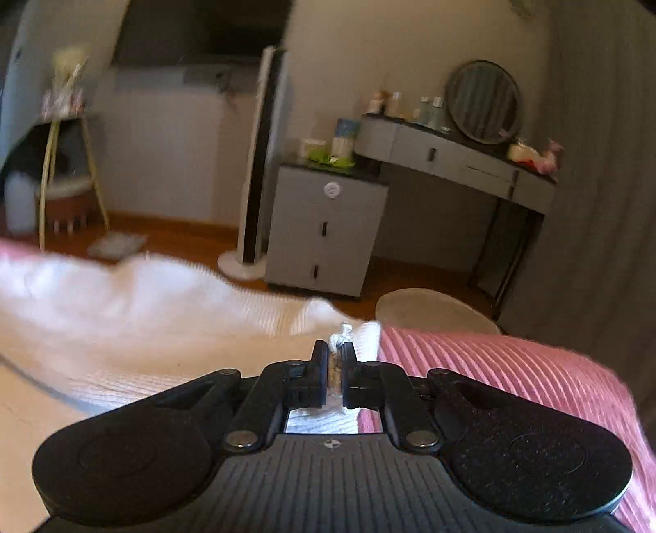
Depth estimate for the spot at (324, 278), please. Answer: 126.0 centimeters
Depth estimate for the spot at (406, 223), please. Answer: 155.7 centimeters
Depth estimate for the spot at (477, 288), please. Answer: 165.8 centimeters
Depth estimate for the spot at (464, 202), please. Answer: 149.5 centimeters
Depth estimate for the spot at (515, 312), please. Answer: 128.6 centimeters
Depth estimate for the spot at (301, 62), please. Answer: 116.0 centimeters
